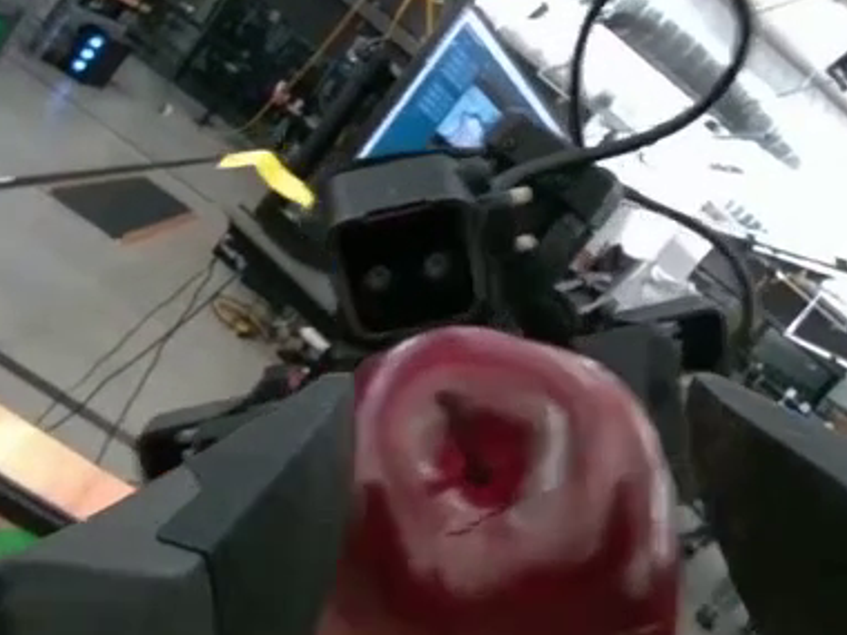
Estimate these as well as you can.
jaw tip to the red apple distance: 2 centimeters.
